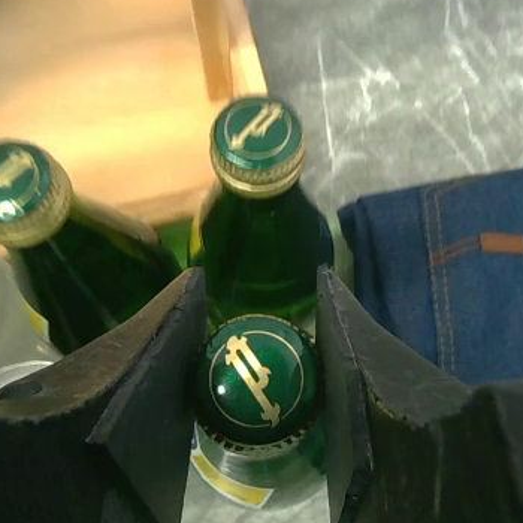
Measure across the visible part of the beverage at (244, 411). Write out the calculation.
Real size ≈ 2.5 cm
Edge pixels: (197, 411), (319, 411)
Size in the image = 319 - 197 = 122 px
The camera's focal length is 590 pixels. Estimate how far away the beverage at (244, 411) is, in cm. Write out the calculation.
Distance = focal length · real size / size in the image = 590 · 2.5 / 122 = 12.1 cm
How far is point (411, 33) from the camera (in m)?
0.413
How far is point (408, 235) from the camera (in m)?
0.317
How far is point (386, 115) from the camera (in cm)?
38.6
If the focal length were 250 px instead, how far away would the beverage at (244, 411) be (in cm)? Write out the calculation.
Distance = focal length · real size / size in the image = 250 · 2.5 / 122 = 5.1 cm
